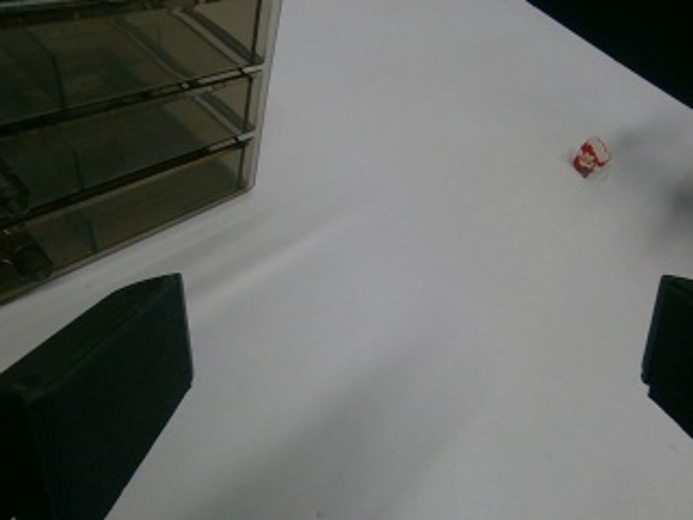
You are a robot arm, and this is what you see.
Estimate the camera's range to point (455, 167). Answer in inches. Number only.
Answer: 12.4
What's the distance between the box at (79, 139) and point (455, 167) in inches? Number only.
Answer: 8.9
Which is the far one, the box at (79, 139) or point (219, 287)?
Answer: point (219, 287)
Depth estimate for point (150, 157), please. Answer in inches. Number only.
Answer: 7.4
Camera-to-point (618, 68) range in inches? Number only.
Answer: 20.3
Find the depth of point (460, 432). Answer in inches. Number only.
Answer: 7.8
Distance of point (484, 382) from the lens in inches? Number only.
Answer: 8.5
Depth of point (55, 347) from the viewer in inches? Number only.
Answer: 2.6
